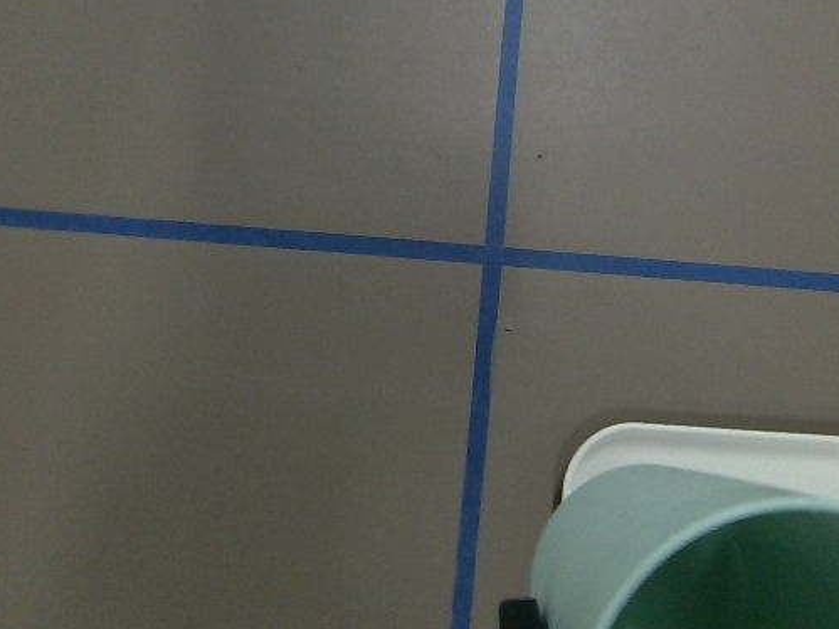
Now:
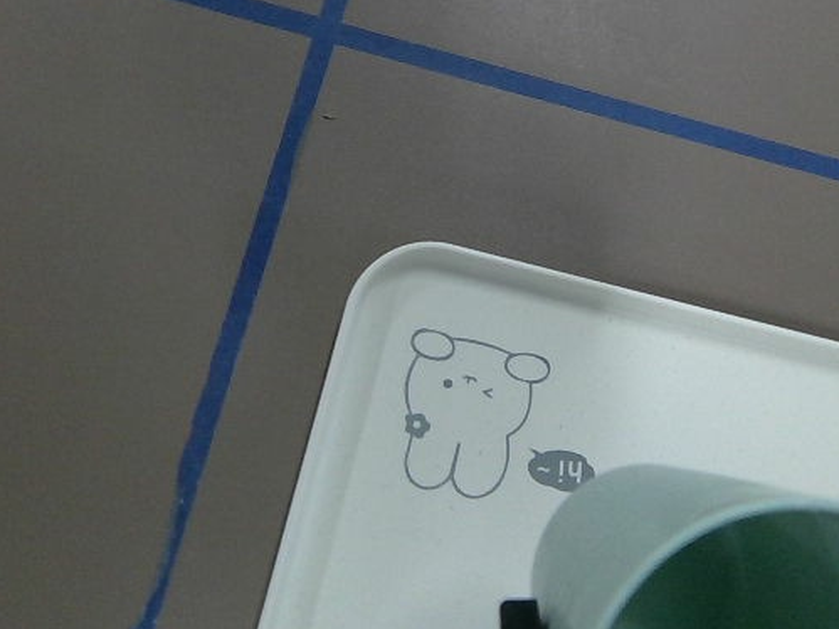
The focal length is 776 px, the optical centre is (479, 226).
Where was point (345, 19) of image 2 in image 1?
[506, 243]
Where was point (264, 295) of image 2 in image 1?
[488, 490]
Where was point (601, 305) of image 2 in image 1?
[762, 447]
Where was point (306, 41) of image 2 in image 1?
[479, 268]
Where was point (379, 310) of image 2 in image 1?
[584, 486]
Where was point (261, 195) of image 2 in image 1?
[469, 406]
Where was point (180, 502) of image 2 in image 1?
out of view
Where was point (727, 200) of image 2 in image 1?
out of view
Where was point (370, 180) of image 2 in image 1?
[553, 376]
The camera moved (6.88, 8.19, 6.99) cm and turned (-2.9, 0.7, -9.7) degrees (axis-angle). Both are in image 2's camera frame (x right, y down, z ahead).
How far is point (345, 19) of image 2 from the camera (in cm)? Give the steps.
Match in image 1: (506, 243)
Lens distortion: small
Corrected for the turn = (506, 243) rotated by (2.9, -0.7, 9.7) degrees = (497, 207)
Disparity in y = 207 − 19 = 188 px
Pixels from centre = 207 − 226 = -19 px
Depth = (focal length × move down − pixels from centre × move ahead) / disparity = (776 × 8.19 − (-19) × 6.99) / 188 = (6355.44 − (-132.81)) / 188 = 6488.25 / 188 = 34.5 cm
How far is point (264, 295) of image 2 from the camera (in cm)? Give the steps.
Match in image 1: (488, 490)
Lens distortion: small
Corrected for the turn = (488, 490) rotated by (2.9, -0.7, 9.7) degrees = (438, 444)
Disparity in x = 438 − 264 = 174 px
Pixels from centre = 438 − 479 = -41 px
Depth = (focal length × move right − pixels from centre × move ahead) / disparity = (776 × 6.88 − (-41) × 6.99) / 174 = (5338.88 − (-286.59)) / 174 = 5625.47 / 174 = 32.3 cm
